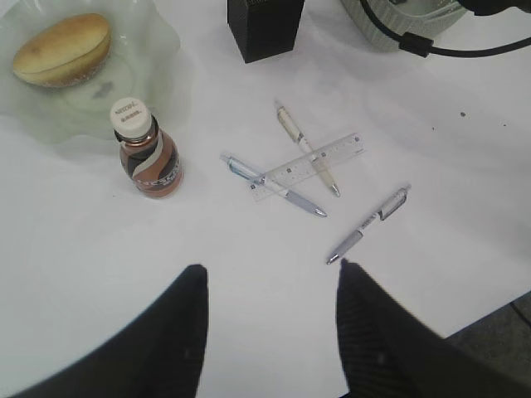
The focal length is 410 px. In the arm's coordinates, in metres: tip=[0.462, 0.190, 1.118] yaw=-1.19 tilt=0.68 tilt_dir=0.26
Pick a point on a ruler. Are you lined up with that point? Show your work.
Ruler: pixel (330, 155)
Where the gripper would land if lowered straight down: (236, 306)
Error right in the image ≈ 0.114 m
Error up in the image ≈ 0.187 m
Image right, in the arm's axes = (cos(yaw), sin(yaw)) = (cos(-1.19), sin(-1.19)) = (0.372, -0.928)
Image up, in the arm's axes = (-sin(yaw), cos(yaw)) = (0.928, 0.372)
Move = error right · image right + error up · image up = 0.114 · (0.372, -0.928) + 0.187 · (0.928, 0.372) = (0.216, -0.036) m
New position = tip + move = (0.462, 0.190) + (0.216, -0.036) = (0.678, 0.154) m
Distance to move = √(0.216² + (-0.036)²) = 0.219 m
Lined up (within 0.02 m)? 0.219 ≥ 0.02, so no
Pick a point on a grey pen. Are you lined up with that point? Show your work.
Grey pen: pixel (238, 167)
Where the gripper would land if lowered straight down: (236, 306)
Error right in the image ≈ -0.003 m
Error up in the image ≈ 0.164 m
Image right, in the arm's axes = (cos(yaw), sin(yaw)) = (cos(-1.19), sin(-1.19)) = (0.372, -0.928)
Image up, in the arm's axes = (-sin(yaw), cos(yaw)) = (0.928, 0.372)
Move = error right · image right + error up · image up = -0.003 · (0.372, -0.928) + 0.164 · (0.928, 0.372) = (0.151, 0.064) m
New position = tip + move = (0.462, 0.190) + (0.151, 0.064) = (0.613, 0.254) m
Distance to move = √(0.151² + 0.064²) = 0.164 m
Lined up (within 0.02 m)? 0.164 ≥ 0.02, so no
